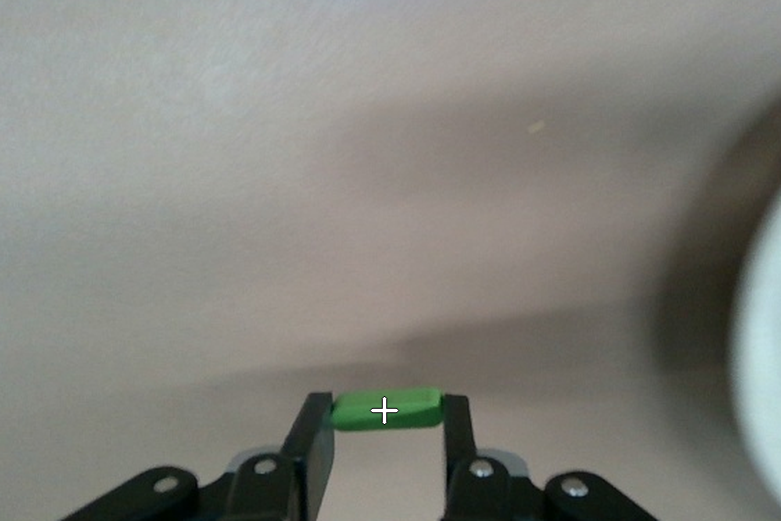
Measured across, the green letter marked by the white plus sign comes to 1.1 cm.
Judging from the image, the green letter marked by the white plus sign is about 3.2 cm long.
